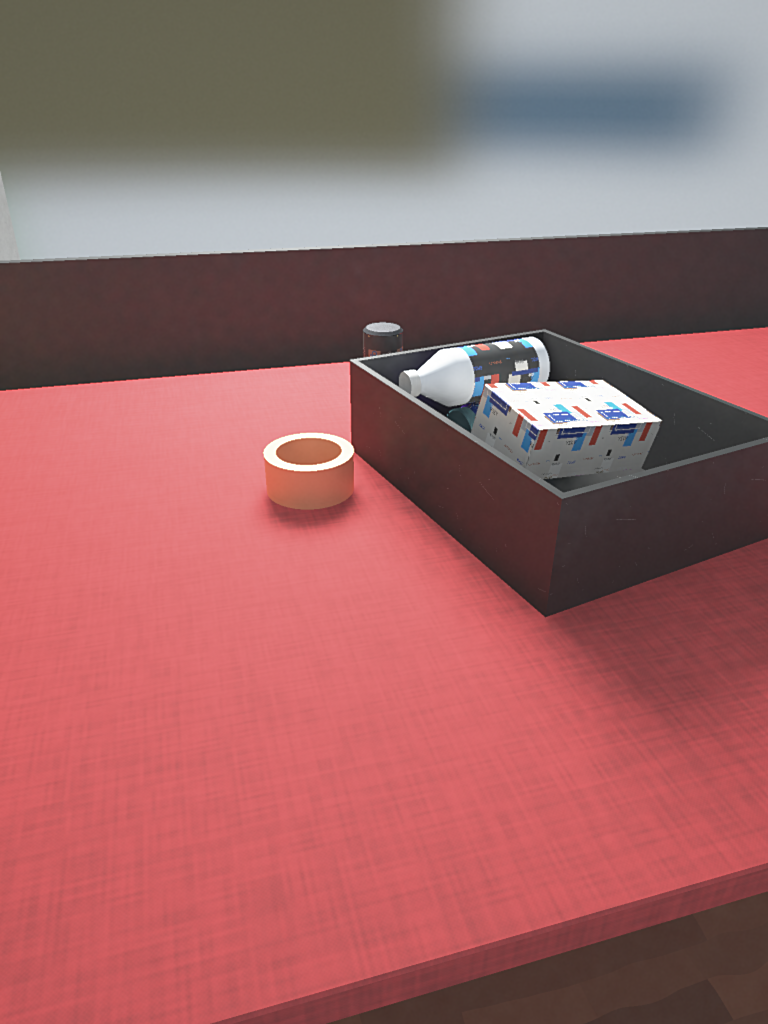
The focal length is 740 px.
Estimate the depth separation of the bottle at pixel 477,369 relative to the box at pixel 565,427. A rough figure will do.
6 inches farther.
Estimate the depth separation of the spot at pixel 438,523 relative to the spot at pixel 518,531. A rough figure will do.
5 inches farther.
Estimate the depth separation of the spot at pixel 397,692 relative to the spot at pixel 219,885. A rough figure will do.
6 inches farther.
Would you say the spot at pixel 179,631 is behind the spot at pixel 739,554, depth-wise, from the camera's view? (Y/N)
N
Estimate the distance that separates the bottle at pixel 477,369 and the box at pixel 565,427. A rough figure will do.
About 7 inches apart.
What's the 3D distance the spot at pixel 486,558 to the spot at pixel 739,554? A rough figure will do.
approx 10 inches
